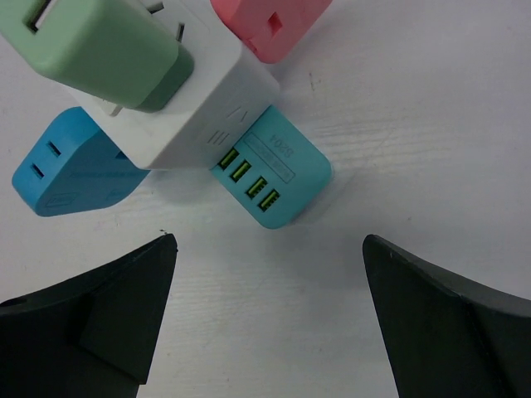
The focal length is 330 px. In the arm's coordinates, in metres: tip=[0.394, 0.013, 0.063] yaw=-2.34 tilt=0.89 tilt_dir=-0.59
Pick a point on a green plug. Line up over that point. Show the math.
Green plug: at (105, 49)
Going straight down, the gripper lands at: (288, 232)
Offset right in the image ≈ -0.022 m
Offset up in the image ≈ 0.056 m
Image right, in the arm's axes = (cos(yaw), sin(yaw)) = (cos(-2.34), sin(-2.34)) = (-0.696, -0.718)
Image up, in the arm's axes = (-sin(yaw), cos(yaw)) = (0.718, -0.696)
Move = offset right × image right + offset up × image up = -0.022 × (-0.696, -0.718) + 0.056 × (0.718, -0.696) = (0.056, -0.023) m
New position = tip + move = (0.394, 0.013) + (0.056, -0.023) = (0.450, -0.010) m
Length of the move = √(0.056² + (-0.023)²) = 0.061 m
Lined up to begin with (within 0.02 m)? 0.061 ≥ 0.02, so no
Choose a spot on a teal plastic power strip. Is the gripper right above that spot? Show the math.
Teal plastic power strip: at (274, 170)
Going straight down, the gripper lands at: (288, 232)
Offset right in the image ≈ -0.002 m
Offset up in the image ≈ 0.035 m
Image right, in the arm's axes = (cos(yaw), sin(yaw)) = (cos(-2.34), sin(-2.34)) = (-0.696, -0.718)
Image up, in the arm's axes = (-sin(yaw), cos(yaw)) = (0.718, -0.696)
Move = offset right × image right + offset up × image up = -0.002 × (-0.696, -0.718) + 0.035 × (0.718, -0.696) = (0.027, -0.023) m
New position = tip + move = (0.394, 0.013) + (0.027, -0.023) = (0.421, -0.010) m
Length of the move = √(0.027² + (-0.023)²) = 0.035 m
Lined up (within 0.02 m)? 0.035 ≥ 0.02, so no
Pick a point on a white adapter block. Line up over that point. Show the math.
White adapter block: at (229, 90)
Going straight down, the gripper lands at: (288, 232)
Offset right in the image ≈ -0.008 m
Offset up in the image ≈ 0.060 m
Image right, in the arm's axes = (cos(yaw), sin(yaw)) = (cos(-2.34), sin(-2.34)) = (-0.696, -0.718)
Image up, in the arm's axes = (-sin(yaw), cos(yaw)) = (0.718, -0.696)
Move = offset right × image right + offset up × image up = -0.008 × (-0.696, -0.718) + 0.060 × (0.718, -0.696) = (0.049, -0.036) m
New position = tip + move = (0.394, 0.013) + (0.049, -0.036) = (0.443, -0.023) m
Length of the move = √(0.049² + (-0.036)²) = 0.061 m
Lined up to begin with (within 0.02 m)? 0.061 ≥ 0.02, so no
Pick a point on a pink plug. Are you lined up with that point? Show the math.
Pink plug: at (270, 26)
Going straight down, the gripper lands at: (288, 232)
Offset right in the image ≈ 0.004 m
Offset up in the image ≈ 0.092 m
Image right, in the arm's axes = (cos(yaw), sin(yaw)) = (cos(-2.34), sin(-2.34)) = (-0.696, -0.718)
Image up, in the arm's axes = (-sin(yaw), cos(yaw)) = (0.718, -0.696)
Move = offset right × image right + offset up × image up = 0.004 × (-0.696, -0.718) + 0.092 × (0.718, -0.696) = (0.063, -0.067) m
New position = tip + move = (0.394, 0.013) + (0.063, -0.067) = (0.457, -0.054) m
Length of the move = √(0.063² + (-0.067)²) = 0.092 m
Lined up (within 0.02 m)? 0.092 ≥ 0.02, so no
